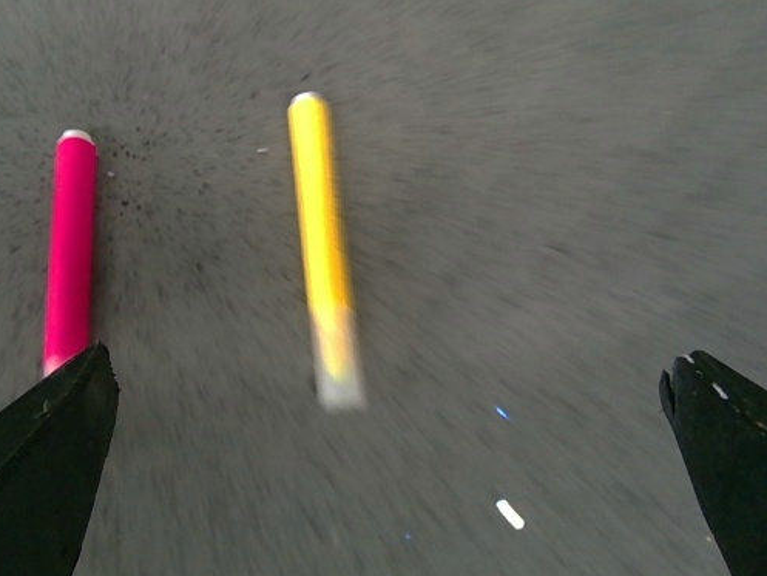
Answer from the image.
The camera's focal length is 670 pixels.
Q1. For the yellow marker, what's the left/right correction for the gripper? (Unit: cm)
A1. 0.9 cm left

Q2. In the left-right direction, how far is the pink pen from the fingers? (Unit: cm)
A2. 11.0 cm left

Q3. How far in front of the tool tip does the pink pen sit along the gripper's pointing direction, ignoring sideways offset? (Unit: cm)
A3. Around 15.0 cm

Q4. How much more forward travel do the fingers need to be level with the yellow marker? (Unit: cm)
A4. Around 16.2 cm

